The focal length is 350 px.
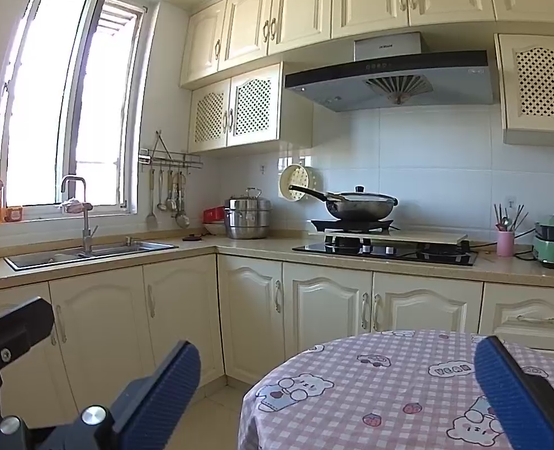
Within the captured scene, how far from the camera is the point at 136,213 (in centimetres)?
195.8

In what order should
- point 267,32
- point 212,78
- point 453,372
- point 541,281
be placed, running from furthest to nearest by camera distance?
point 212,78 → point 267,32 → point 541,281 → point 453,372

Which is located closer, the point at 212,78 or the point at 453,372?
the point at 453,372

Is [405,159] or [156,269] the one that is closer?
[156,269]

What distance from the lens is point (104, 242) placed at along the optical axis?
1738 mm

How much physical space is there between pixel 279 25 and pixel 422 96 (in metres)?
0.845

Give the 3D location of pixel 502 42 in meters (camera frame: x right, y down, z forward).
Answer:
(0.908, -0.810, 1.079)

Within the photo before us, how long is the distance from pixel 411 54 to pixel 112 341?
1.651 m

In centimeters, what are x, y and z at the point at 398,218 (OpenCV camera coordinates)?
(63.2, -4.1, 172.5)

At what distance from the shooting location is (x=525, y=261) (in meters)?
1.125

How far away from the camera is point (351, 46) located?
4.861 feet

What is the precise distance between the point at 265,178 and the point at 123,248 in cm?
102.2

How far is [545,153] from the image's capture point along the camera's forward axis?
125.1 centimetres

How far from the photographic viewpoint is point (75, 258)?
133.4cm

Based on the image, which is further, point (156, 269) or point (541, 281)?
point (156, 269)

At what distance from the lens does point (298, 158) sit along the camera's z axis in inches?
82.45

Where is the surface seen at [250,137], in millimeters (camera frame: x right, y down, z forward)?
(-158, -494, 1912)

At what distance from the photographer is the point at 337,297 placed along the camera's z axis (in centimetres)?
132.2

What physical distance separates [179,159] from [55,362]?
149.8 centimetres

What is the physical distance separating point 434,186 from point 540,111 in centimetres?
68.9

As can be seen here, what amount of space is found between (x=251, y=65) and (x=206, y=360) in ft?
5.302

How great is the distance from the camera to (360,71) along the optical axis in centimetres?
130.2

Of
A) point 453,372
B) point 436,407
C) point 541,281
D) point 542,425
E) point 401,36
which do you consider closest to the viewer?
point 542,425
